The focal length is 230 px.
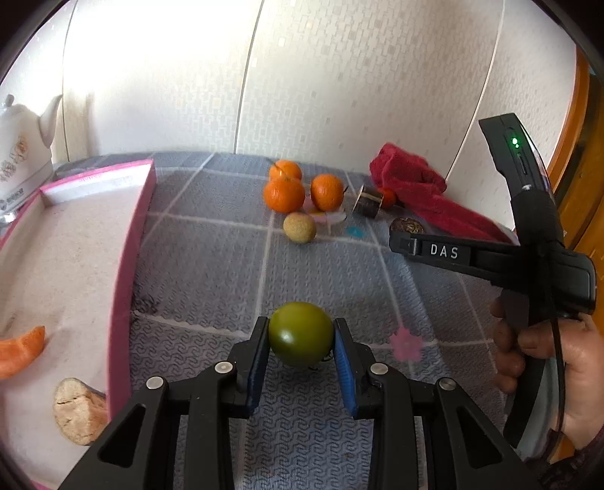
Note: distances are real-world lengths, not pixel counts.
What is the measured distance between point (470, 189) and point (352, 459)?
53.3 cm

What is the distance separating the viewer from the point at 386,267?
0.20 m

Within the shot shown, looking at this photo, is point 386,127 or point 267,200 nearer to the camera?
point 267,200

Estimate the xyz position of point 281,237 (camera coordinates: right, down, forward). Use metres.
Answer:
(-0.017, -0.022, 0.202)

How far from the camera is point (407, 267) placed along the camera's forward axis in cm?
21.0

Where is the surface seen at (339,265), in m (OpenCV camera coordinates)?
(0.033, 0.003, 0.191)

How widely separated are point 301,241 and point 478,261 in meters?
0.14

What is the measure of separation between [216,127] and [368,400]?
1.253 ft

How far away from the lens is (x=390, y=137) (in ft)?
1.07

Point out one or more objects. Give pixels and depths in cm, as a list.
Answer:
- grey patterned bench [211, 264]: 16.4 cm
- dark skin [368, 201]: 23.6 cm

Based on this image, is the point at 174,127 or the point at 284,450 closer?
the point at 284,450

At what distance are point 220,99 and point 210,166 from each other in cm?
11.4

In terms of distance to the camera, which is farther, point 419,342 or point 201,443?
point 419,342

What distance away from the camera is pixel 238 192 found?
0.24 metres

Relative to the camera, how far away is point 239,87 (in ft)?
0.85

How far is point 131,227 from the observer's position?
132 millimetres

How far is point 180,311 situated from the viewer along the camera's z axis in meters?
0.13

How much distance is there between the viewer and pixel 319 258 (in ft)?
0.63
